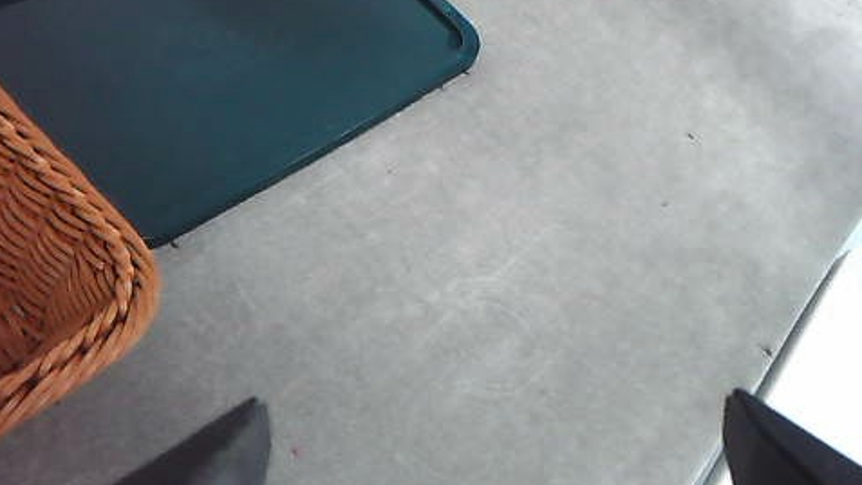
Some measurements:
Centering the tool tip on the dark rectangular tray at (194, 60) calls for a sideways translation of 16 centimeters left.
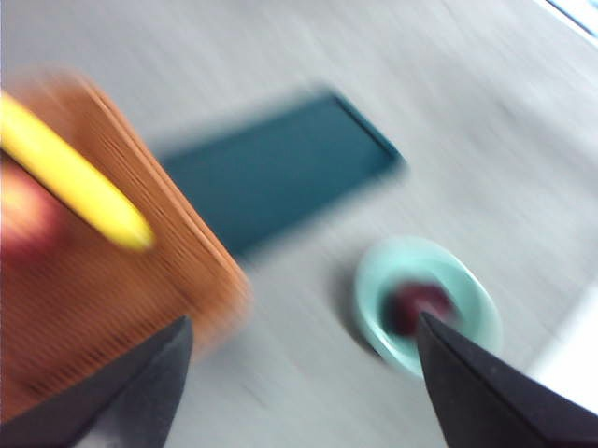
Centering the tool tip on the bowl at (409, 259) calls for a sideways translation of 10 centimeters right.
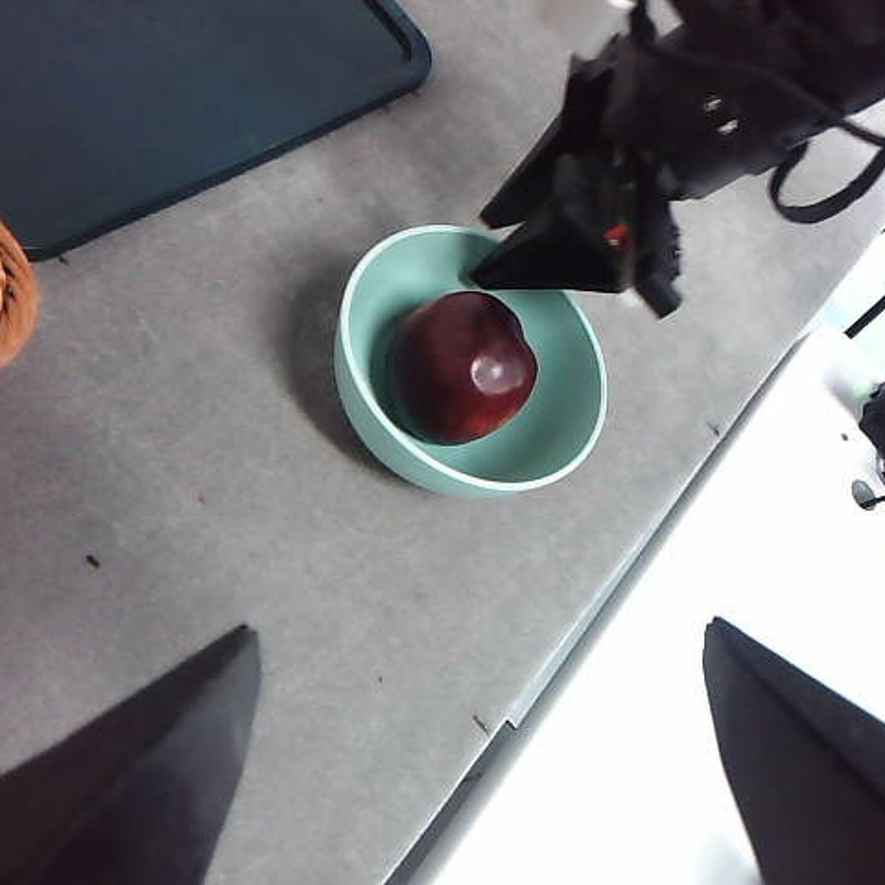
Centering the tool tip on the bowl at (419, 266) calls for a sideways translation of 3 centimeters left.
